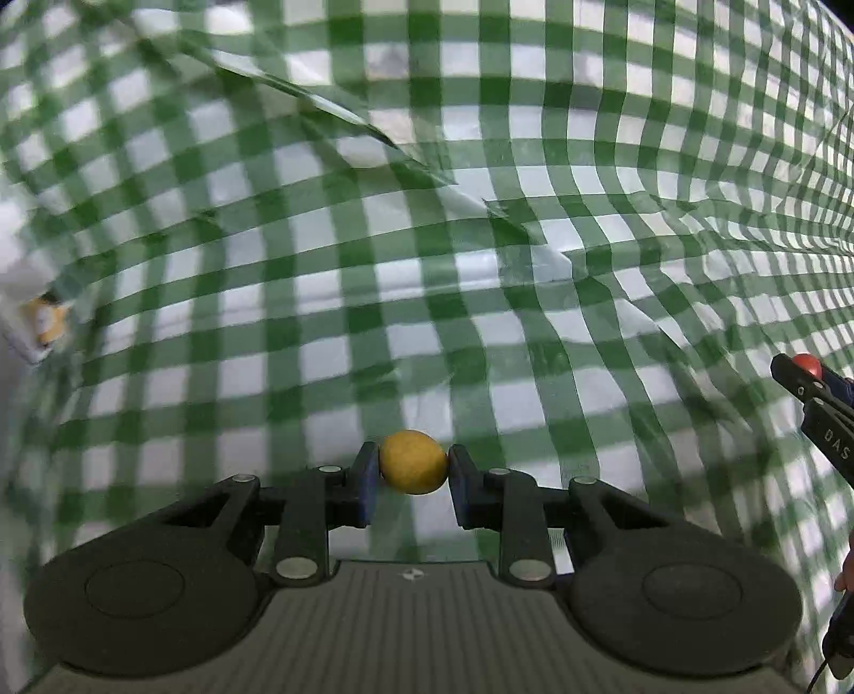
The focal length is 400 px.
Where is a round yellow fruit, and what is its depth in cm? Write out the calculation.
Position in the image: (413, 463)
Edge pixels: (413, 430), (413, 494)
Size in the image = 494 - 430 = 64 px
Real size ≈ 2.3 cm
Distance = focal length * real size / size in the image = 400 * 2.3 / 64 = 14.4 cm
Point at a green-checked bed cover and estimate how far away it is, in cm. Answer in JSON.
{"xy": [540, 235], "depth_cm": 30.3}
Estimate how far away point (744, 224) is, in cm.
35.9
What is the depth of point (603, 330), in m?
0.282
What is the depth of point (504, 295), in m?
0.295
